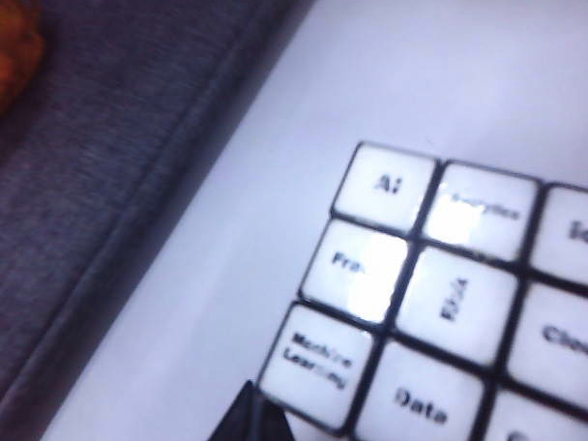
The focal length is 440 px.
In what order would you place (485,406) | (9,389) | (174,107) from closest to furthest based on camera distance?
(485,406)
(9,389)
(174,107)

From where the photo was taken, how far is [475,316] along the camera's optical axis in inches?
2.94

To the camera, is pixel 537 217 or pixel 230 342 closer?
pixel 537 217

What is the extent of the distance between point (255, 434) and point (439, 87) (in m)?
0.135

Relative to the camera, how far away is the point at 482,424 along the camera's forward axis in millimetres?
69

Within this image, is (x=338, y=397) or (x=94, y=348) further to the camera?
(x=94, y=348)

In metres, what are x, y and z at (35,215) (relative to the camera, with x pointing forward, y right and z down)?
(0.165, -0.096, -0.002)

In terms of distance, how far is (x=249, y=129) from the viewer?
0.180 meters

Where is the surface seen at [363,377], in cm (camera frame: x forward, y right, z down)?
(7.6, 1.2, 2.7)

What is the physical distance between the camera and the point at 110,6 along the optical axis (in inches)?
7.89

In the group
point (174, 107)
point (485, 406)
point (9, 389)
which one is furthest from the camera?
point (174, 107)

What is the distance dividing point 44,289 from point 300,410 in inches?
4.51

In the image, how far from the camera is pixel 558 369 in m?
0.069

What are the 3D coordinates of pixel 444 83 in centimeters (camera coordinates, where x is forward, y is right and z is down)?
(16.3, 5.6, -5.1)

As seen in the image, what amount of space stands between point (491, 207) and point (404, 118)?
87 millimetres

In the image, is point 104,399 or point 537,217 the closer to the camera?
point 537,217

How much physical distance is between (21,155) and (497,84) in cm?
18.5

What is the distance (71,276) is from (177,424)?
0.200 feet

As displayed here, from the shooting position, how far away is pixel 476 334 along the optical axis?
7.4cm

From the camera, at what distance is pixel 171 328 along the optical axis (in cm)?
15.5

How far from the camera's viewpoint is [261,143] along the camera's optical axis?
0.175 metres

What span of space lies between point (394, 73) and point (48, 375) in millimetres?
164

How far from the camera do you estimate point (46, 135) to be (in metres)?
0.179
